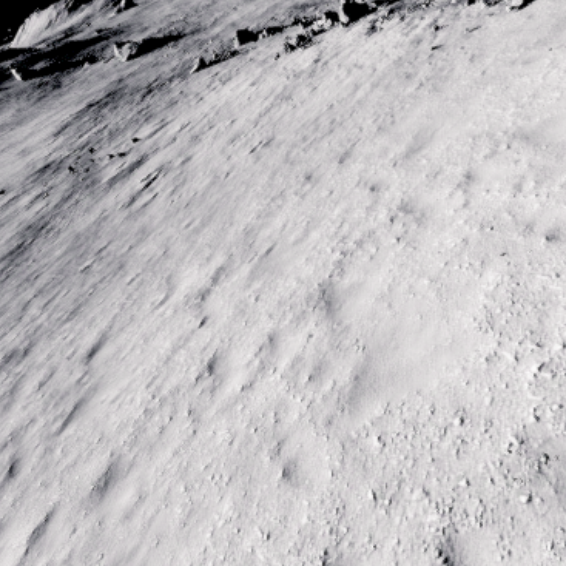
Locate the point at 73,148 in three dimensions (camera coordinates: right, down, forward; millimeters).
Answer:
(-14980, -9666, 34628)

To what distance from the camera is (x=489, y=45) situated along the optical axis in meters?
12.0

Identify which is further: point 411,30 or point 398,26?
point 398,26

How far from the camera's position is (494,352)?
209 inches

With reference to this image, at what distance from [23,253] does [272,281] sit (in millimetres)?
13931

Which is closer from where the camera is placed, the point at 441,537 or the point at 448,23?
the point at 441,537

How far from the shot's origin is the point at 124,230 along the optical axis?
16.1 m

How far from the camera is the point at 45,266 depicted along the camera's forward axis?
16.9m

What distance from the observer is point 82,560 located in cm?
651

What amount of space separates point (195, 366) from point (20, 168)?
3487 centimetres

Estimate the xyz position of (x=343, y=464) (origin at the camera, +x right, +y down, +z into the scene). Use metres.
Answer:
(0.64, 1.91, 5.39)

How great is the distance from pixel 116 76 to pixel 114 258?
54.4 m

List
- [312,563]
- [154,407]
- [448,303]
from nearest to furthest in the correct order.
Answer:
[312,563] < [448,303] < [154,407]

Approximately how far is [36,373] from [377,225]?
325 inches

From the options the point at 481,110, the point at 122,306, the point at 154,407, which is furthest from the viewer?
the point at 122,306

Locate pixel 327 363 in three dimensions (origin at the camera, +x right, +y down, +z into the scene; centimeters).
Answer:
(59, 104, 666)

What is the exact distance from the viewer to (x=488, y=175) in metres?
7.74

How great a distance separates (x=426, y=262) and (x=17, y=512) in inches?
289

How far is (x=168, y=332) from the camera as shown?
9.73m

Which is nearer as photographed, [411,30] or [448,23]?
[448,23]

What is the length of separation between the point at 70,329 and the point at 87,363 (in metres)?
2.10

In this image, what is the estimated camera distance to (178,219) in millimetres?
14446

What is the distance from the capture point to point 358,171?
10554mm
